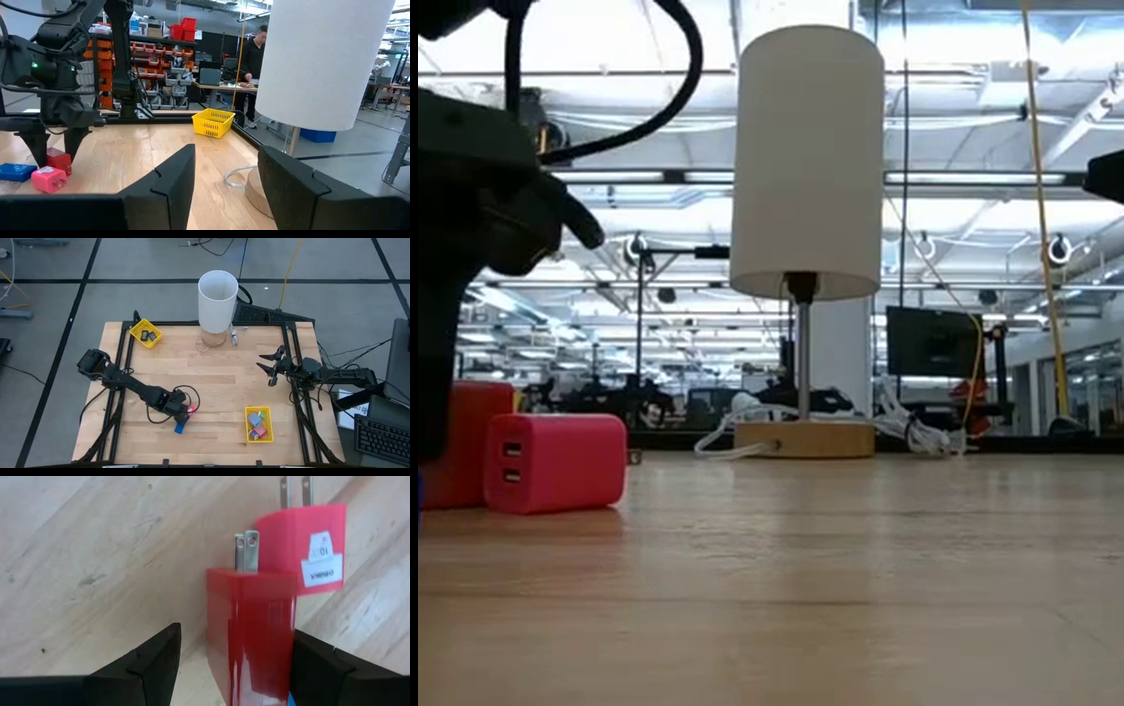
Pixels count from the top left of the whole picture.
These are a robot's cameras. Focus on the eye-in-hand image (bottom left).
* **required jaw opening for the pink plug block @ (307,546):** 37 millimetres
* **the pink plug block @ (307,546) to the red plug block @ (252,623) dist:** 43 millimetres
